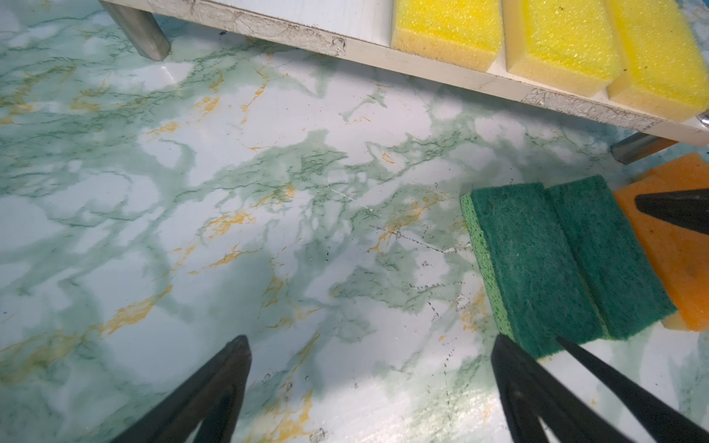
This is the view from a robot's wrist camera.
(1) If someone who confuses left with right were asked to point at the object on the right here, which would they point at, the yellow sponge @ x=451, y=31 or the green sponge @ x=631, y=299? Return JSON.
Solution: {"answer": "the yellow sponge"}
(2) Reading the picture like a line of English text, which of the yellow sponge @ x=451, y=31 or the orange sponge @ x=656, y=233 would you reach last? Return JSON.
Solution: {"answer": "the orange sponge"}
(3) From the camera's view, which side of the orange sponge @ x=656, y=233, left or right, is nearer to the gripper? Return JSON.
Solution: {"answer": "left"}
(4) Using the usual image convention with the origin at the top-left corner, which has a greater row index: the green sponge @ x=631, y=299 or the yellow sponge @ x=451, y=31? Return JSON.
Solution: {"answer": "the green sponge"}
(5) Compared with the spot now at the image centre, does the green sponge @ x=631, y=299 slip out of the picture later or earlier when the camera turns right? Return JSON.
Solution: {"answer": "later"}
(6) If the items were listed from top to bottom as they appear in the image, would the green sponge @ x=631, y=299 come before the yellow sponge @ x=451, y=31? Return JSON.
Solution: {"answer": "no"}
